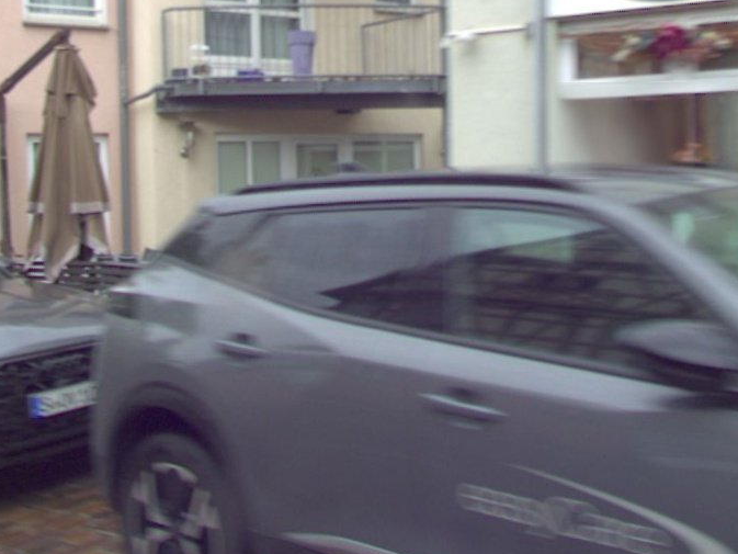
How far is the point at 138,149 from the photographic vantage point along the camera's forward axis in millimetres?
13960

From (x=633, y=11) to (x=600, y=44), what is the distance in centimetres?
30

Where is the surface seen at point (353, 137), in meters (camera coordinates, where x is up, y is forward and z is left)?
(1.93, 15.42, 0.23)

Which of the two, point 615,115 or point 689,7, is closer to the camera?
point 689,7

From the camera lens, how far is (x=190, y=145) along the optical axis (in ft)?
45.0

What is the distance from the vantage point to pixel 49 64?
11374mm

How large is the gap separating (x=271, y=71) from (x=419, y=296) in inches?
469

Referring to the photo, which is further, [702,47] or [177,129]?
[177,129]

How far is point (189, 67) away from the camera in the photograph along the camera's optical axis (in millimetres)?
13528

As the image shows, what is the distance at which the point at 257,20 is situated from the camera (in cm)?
1443

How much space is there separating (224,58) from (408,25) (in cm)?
306

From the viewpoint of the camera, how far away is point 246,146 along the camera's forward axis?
47.6 ft

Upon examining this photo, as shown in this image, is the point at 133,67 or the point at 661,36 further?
the point at 133,67

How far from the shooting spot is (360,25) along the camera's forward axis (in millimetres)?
15298

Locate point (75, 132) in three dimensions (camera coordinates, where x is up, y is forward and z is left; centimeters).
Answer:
(149, 1145, 312)

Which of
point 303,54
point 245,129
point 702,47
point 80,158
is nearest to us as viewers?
point 702,47

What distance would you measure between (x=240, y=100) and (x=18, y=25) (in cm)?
286

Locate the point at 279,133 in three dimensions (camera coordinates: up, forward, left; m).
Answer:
(1.89, 14.68, 1.23)

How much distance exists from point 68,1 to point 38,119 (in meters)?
1.66

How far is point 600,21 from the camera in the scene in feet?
24.4

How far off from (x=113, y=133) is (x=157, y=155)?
0.74 metres

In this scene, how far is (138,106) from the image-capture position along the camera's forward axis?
13.8 meters

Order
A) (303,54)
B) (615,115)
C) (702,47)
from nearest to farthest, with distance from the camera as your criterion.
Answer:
(702,47), (615,115), (303,54)
